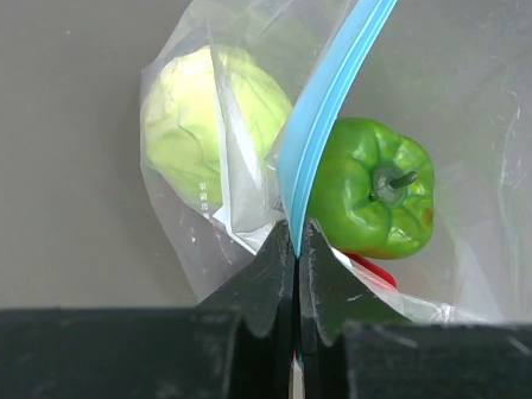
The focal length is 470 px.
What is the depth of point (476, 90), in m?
0.374
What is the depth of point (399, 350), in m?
0.033
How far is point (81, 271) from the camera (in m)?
0.303
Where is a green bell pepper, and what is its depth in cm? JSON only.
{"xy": [372, 198], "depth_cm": 23.4}
